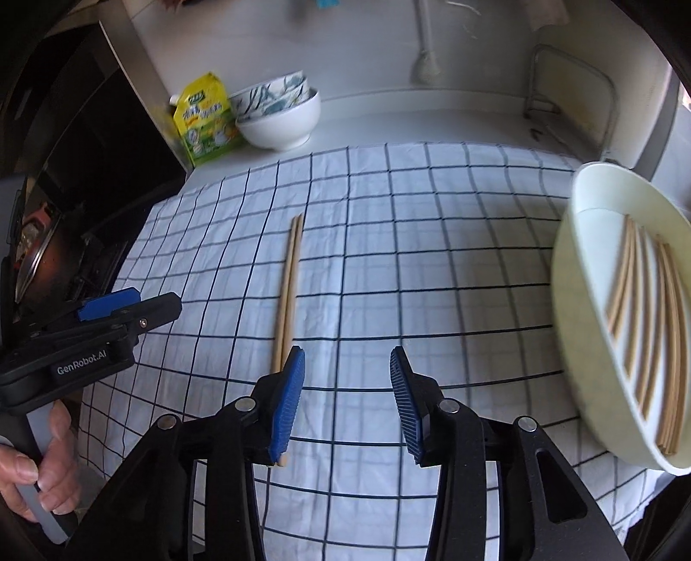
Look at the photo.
(1) Please report the distance between the lens and the spot at (550, 266).
Solution: It's 192 mm away.
(2) How much farther off is the spot at (547, 285) than the spot at (290, 364)?
Solution: The spot at (547, 285) is farther by 80 mm.
(3) Which lies at a shorter distance from the camera: the spot at (452, 354) or the spot at (259, 304)?
Solution: The spot at (452, 354) is closer.
(4) Estimate the distance that separates the spot at (250, 261) and the spot at (456, 503).
Solution: About 264 mm, straight-line.
(5) Let me know whether the spot at (250, 261) is farther from the camera than 600 mm. Reply YES or NO.
Solution: NO
(6) Now find how far the spot at (547, 285) is from the spot at (290, 364).
Solution: approx 218 mm
(7) Please tell me the depth of the spot at (456, 503) as seen from the camera.
Solution: 41 mm, roughly.
(8) Now find how far the spot at (550, 266) is from the spot at (452, 354).
Solution: That's roughly 133 mm.
